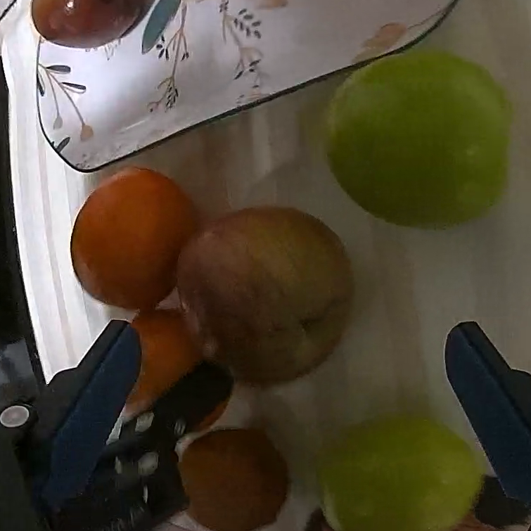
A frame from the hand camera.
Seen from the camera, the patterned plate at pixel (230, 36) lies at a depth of 19 cm.
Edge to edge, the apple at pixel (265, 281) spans 6 cm.
